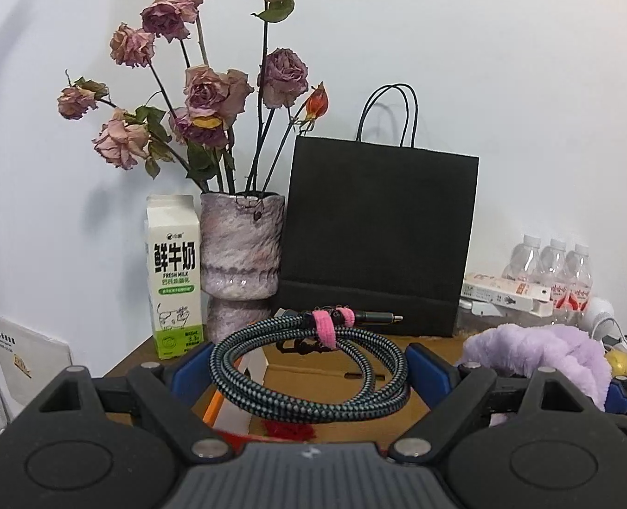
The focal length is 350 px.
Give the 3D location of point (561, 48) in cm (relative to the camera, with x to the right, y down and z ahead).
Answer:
(47.5, -39.7, 44.4)

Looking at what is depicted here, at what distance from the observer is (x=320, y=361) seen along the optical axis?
1.535ft

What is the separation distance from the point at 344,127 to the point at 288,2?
27.2 cm

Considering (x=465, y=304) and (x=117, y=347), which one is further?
(x=117, y=347)

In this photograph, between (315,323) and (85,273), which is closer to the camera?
(315,323)

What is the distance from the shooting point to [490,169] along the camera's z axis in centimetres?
51.7

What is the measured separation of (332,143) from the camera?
444 mm

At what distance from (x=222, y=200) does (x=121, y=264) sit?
13.37 inches

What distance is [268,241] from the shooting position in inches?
18.84

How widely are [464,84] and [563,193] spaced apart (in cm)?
26.6

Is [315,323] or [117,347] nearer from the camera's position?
[315,323]

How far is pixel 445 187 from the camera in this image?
0.42 metres

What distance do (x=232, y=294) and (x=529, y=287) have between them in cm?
44.2

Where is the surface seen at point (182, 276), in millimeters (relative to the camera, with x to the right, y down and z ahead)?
(-181, 30, 452)

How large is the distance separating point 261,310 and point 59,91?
68.9 cm

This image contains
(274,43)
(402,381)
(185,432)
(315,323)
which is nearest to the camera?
(185,432)

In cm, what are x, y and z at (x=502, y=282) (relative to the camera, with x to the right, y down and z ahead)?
(29.4, 4.2, 47.9)

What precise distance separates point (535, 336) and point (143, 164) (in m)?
0.65

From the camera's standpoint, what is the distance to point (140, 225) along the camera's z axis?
606 mm

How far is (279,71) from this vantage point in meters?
0.35

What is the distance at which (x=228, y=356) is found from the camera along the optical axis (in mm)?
136

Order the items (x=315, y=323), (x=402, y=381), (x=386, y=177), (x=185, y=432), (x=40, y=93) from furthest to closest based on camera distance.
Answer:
(x=40, y=93) → (x=386, y=177) → (x=315, y=323) → (x=402, y=381) → (x=185, y=432)

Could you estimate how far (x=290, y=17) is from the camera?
501mm
